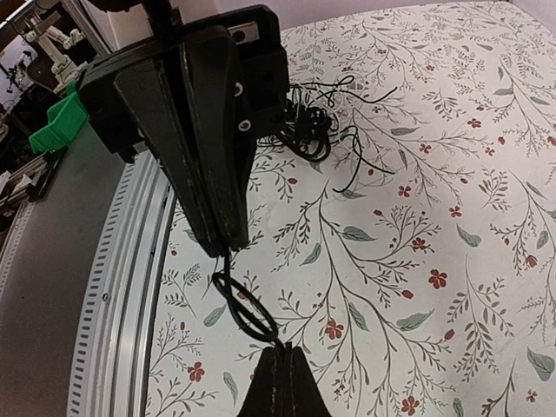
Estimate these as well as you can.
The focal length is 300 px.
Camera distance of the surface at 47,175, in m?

Close to 0.564 metres.

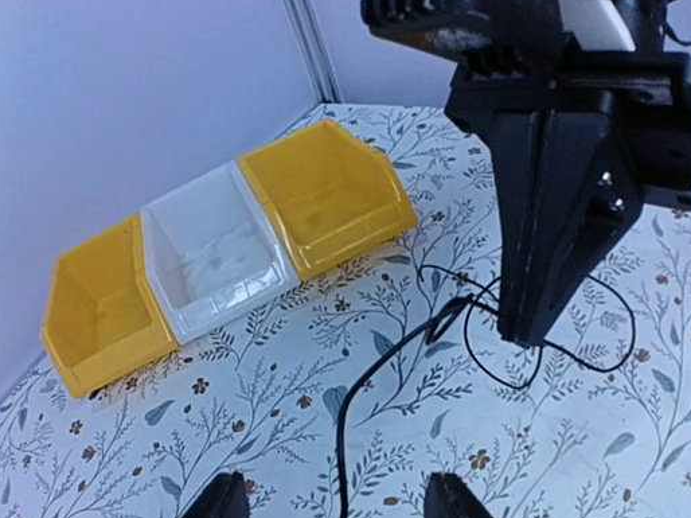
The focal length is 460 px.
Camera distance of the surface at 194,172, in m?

Close to 0.623 metres.

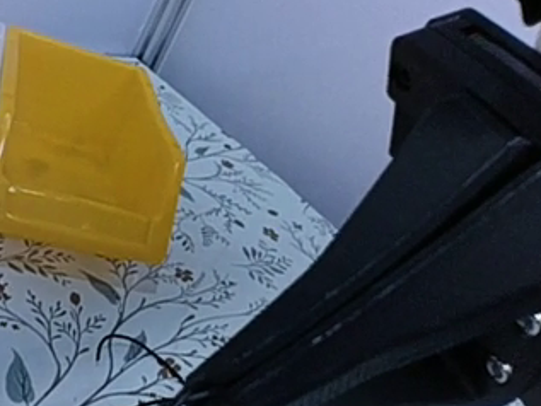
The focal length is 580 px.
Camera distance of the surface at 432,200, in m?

Close to 0.102 metres.

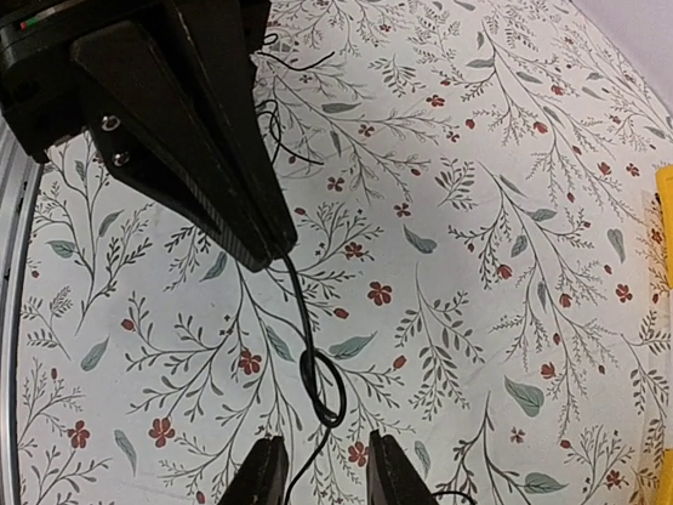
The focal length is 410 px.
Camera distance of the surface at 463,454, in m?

Close to 0.226 metres.

